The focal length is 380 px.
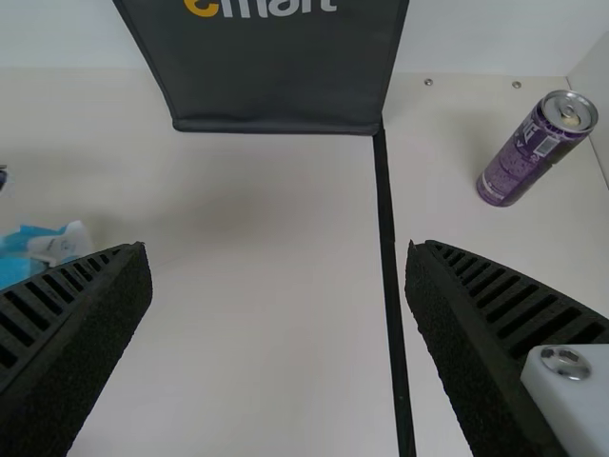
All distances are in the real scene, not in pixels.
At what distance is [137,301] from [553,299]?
0.342 ft

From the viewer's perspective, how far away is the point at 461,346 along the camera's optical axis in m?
0.078

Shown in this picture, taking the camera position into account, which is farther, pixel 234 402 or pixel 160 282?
pixel 160 282

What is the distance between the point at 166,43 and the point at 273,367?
379 mm

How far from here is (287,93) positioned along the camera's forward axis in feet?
1.585

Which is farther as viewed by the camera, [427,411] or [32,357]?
[427,411]

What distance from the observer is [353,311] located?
17.05 inches

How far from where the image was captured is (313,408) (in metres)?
0.389

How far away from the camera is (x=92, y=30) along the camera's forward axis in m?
0.538

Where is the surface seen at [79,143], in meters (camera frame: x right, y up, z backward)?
(-0.323, 0.121, -0.529)

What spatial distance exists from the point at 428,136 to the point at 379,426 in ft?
1.273

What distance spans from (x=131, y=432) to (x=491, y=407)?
0.415 metres

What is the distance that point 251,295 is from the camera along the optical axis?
0.439 meters

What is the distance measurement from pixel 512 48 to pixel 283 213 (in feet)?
1.411

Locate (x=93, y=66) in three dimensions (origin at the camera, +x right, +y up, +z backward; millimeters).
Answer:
(-338, 258, -591)

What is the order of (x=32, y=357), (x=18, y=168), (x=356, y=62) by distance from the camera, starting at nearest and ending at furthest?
(x=32, y=357), (x=356, y=62), (x=18, y=168)

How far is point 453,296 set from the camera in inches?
3.40

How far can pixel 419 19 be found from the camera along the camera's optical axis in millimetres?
519

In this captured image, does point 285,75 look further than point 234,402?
Yes

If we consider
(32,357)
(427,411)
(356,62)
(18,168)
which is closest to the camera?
(32,357)

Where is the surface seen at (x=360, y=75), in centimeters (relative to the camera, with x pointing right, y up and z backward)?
(6.7, 18.6, -45.6)

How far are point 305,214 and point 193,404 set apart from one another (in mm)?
253

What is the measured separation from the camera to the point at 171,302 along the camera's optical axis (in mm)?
434
